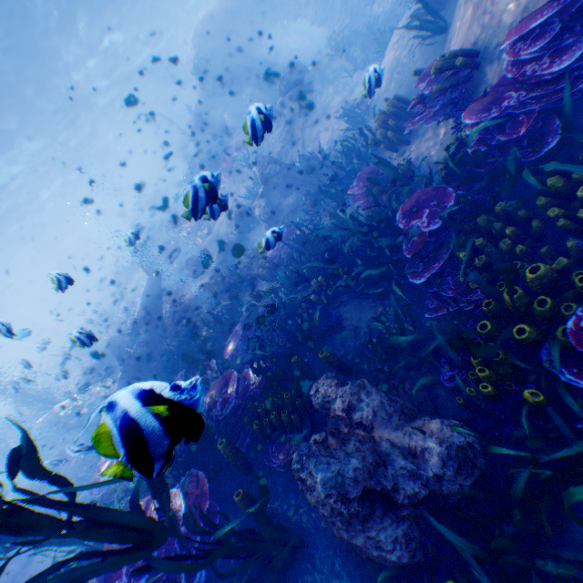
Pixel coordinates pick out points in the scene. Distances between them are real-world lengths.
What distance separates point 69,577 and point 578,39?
6.65m

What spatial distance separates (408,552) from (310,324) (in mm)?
4059

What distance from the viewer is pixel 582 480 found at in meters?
2.41

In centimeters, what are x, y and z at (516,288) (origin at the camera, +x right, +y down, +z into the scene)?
(242, -3, 312)

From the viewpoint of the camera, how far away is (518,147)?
392 cm

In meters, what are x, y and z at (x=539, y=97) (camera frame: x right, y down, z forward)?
(3.05, -2.39, 3.58)

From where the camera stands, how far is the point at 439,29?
21.0ft

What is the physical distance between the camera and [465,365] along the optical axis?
3.48 m

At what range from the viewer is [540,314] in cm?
301

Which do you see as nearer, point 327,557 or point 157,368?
point 327,557

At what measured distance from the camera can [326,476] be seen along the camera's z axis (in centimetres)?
279

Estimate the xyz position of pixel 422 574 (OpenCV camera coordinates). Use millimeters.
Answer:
(1317, 2850, 2938)

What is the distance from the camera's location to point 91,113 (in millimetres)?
26094

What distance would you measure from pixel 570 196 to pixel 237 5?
25.4 meters

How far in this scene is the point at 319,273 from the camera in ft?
21.7

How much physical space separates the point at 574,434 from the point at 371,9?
18.8 metres

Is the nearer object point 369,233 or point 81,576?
point 81,576

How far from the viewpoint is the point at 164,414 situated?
100cm

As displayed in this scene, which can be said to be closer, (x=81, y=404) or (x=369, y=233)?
(x=369, y=233)

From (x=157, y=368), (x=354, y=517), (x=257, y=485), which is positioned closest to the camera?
(x=354, y=517)

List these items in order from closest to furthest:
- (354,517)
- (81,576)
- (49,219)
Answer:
(81,576) < (354,517) < (49,219)

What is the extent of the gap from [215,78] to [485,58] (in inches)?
926

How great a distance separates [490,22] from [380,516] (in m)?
6.62
